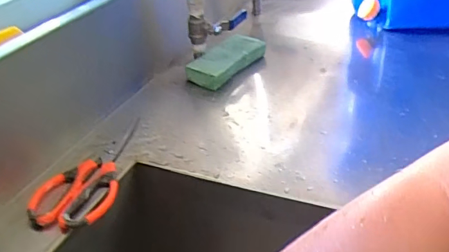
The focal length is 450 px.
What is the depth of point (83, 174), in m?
0.509
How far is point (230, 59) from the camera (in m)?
0.710
